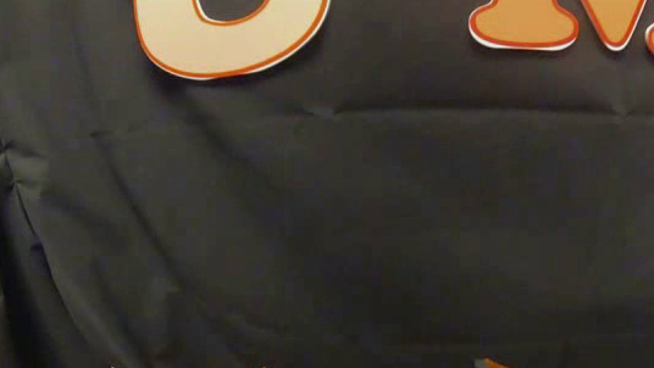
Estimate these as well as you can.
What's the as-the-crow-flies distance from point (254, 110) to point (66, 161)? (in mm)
Around 328 mm.
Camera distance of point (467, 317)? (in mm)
Somewhere near 483 mm.
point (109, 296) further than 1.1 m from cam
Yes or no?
no
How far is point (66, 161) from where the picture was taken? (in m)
Depth: 0.512 m.
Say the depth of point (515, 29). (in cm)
It's about 35.2 cm away.
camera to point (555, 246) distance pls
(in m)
It's about 0.419 m away.
